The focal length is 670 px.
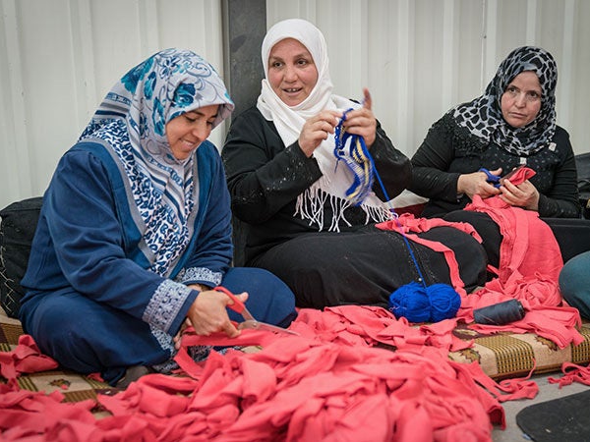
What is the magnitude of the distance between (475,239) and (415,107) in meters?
1.12

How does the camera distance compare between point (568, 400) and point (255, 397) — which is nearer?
point (255, 397)

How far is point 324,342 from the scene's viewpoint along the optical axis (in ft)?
5.91

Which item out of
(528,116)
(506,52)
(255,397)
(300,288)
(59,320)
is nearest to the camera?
(255,397)

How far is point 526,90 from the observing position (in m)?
2.98

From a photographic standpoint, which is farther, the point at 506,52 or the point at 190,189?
the point at 506,52

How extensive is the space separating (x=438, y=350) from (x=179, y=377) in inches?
28.8

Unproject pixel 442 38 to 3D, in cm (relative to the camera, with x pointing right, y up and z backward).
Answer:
(78, 97, -353)

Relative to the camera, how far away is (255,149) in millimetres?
2620

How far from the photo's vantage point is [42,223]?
195 cm

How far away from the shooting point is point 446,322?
2214mm

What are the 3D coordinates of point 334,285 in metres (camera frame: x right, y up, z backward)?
(0.14, -0.23, -2.36)

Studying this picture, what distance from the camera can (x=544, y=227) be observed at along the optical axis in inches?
107

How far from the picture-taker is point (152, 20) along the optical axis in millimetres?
2726

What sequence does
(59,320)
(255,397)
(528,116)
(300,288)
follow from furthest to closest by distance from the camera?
(528,116) → (300,288) → (59,320) → (255,397)

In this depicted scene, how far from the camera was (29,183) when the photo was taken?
2577mm

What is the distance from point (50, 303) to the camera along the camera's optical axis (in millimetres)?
1809

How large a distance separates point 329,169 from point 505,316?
860 mm

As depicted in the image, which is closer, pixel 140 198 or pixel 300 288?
pixel 140 198

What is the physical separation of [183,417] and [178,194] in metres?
0.74

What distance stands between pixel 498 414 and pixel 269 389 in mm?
619

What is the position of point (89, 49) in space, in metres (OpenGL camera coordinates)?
(-0.80, 0.67, -2.61)

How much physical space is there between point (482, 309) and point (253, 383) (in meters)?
1.07
